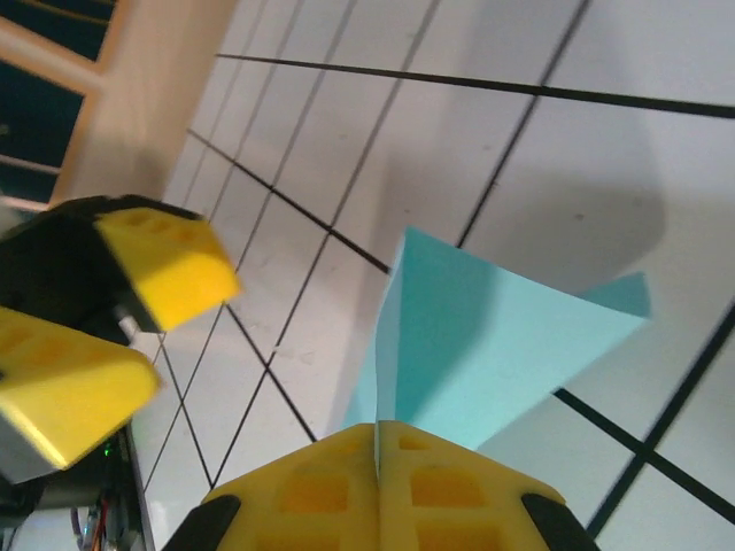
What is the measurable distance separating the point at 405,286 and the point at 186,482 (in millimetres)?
304

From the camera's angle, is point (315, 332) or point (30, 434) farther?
point (315, 332)

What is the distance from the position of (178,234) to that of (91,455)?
14.92 inches

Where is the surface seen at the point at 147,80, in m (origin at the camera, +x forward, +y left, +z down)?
(0.609, 0.297, -0.270)

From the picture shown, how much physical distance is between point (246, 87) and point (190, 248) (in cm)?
33.8

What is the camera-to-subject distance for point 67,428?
0.13 m

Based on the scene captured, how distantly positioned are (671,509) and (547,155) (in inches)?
4.93

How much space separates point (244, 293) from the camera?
0.35m

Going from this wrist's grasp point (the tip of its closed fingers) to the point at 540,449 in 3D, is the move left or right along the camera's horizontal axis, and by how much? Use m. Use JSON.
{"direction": "right", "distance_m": 0.057}

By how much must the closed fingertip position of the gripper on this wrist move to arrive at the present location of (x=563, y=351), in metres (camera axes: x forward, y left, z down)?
(0.052, -0.061, -0.011)

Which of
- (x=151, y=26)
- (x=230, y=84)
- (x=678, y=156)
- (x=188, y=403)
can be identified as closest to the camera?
(x=678, y=156)

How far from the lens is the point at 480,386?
154mm

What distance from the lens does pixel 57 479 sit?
415mm

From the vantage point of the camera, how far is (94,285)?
7.78 inches

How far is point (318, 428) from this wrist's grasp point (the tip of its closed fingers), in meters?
0.16

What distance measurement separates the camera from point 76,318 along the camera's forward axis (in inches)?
7.50

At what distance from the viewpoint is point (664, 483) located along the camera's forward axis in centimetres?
12.5

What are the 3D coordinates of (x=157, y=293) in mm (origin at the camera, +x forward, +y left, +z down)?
(192, 89, 6)

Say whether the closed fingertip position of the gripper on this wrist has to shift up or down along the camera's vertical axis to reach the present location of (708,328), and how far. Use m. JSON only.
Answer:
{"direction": "up", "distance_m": 0.021}

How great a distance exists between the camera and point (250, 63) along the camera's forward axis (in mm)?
463

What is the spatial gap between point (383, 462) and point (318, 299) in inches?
8.01

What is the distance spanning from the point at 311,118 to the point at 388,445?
298 mm

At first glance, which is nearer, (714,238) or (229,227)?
(714,238)

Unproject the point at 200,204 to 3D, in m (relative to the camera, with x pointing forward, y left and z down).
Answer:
(0.478, 0.176, -0.080)

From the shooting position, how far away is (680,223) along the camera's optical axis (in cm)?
13.7

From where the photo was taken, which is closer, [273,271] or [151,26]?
[273,271]

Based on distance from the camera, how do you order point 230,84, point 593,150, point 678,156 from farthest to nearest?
point 230,84 > point 593,150 > point 678,156
